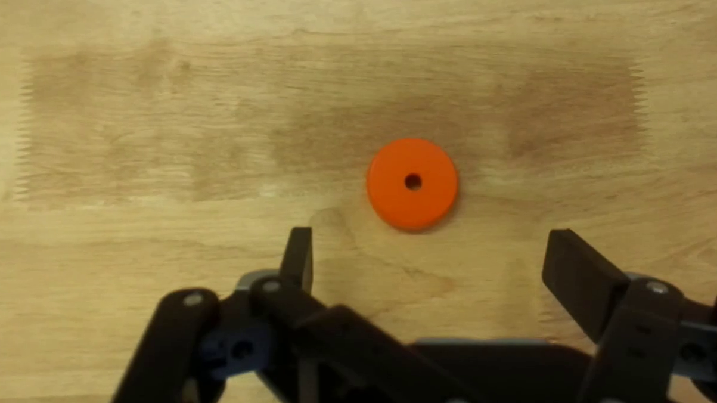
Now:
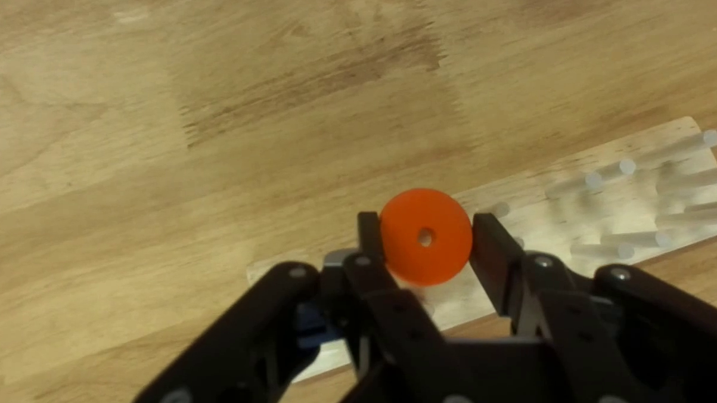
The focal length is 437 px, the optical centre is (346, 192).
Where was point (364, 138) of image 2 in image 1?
out of view
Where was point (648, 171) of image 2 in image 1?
out of view
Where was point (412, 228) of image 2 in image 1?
moved
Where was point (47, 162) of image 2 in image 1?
hidden
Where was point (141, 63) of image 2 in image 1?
[504, 241]
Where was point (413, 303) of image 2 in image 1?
on the gripper
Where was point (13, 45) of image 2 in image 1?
[355, 174]
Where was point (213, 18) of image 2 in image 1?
[602, 208]
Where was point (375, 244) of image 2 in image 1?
on the gripper
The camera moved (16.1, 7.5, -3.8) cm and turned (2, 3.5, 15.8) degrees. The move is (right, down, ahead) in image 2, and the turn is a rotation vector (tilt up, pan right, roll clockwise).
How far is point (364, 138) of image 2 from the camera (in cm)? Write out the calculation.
Match in image 1: out of view, so can't triangulate
Depth ≈ 21.3 cm
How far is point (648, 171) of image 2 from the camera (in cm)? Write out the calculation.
Match in image 1: out of view, so can't triangulate
Depth ≈ 19.5 cm
